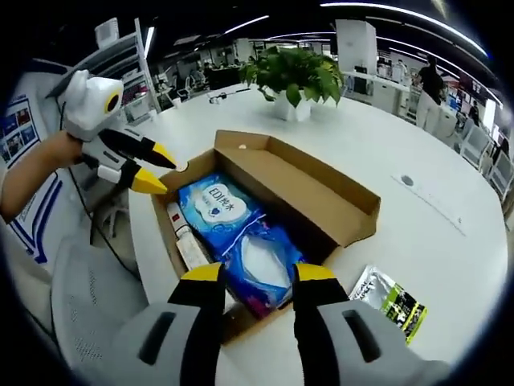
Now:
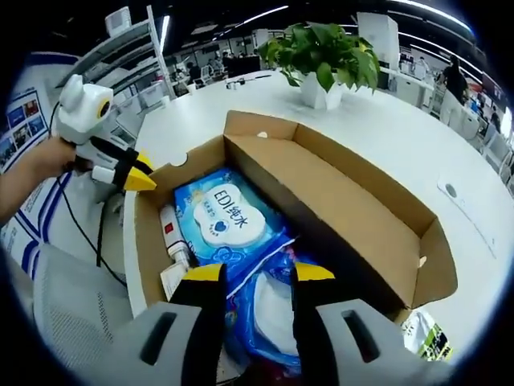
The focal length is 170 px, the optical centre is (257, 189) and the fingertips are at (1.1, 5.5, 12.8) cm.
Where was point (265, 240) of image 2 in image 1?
[247, 217]
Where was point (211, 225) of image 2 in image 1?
[209, 211]
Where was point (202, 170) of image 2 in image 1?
[199, 174]
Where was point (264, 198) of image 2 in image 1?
[244, 191]
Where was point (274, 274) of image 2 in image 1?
[253, 234]
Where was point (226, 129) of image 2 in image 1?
[215, 144]
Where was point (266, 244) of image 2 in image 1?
[247, 219]
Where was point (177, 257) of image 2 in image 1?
[184, 236]
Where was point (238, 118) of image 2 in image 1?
[225, 135]
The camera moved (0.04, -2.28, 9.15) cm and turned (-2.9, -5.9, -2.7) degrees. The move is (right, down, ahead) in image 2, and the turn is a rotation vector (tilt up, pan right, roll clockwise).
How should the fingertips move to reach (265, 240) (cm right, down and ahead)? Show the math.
Match in image 1: (247, 217)
Lens distortion: small
Corrected for the turn = (247, 217) rotated by (2.9, 5.9, 2.7) degrees = (263, 208)
Disparity in y = 208 - 240 = -32 px
Pixels from centre = 208 - 189 = 19 px
Depth = (focal length * move down - pixels from centre * move ahead) / disparity = (170 * (-2.28) - 19 * 9.15) / (-32) = (-387.6 - 173.85) / (-32) = -561.45 / (-32) = 17.5 cm
Right of the camera = (x - centre x) * depth / focal length = (265 - 257) * 17.5 / 170 = 0.8 cm
Down from the camera = (y - centre y) * depth / focal length = (240 - 189) * 17.5 / 170 = 5.2 cm
Offset = (right, down, depth) - fingertips = (0.8, 5.2, 17.5) - (1.1, 5.5, 12.8) = (-0.3, -0.3, 4.7) cm
Between the fingers? no
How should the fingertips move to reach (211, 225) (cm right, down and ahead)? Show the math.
Match in image 1: (209, 211)
Lens distortion: small
Corrected for the turn = (209, 211) rotated by (2.9, 5.9, 2.7) degrees = (227, 200)
Disparity in y = 200 - 225 = -25 px
Pixels from centre = 200 - 189 = 11 px
Depth = (focal length * move down - pixels from centre * move ahead) / disparity = (170 * (-2.28) - 11 * 9.15) / (-25) = (-387.6 - 100.65) / (-25) = -488.25 / (-25) = 19.5 cm
Right of the camera: about -5.6 cm
Down from the camera: about 4.3 cm
Offset = (right, down, depth) - fingertips = (-5.6, 4.3, 19.5) - (1.1, 5.5, 12.8) = (-6.7, -1.2, 6.7) cm
Between the fingers? no
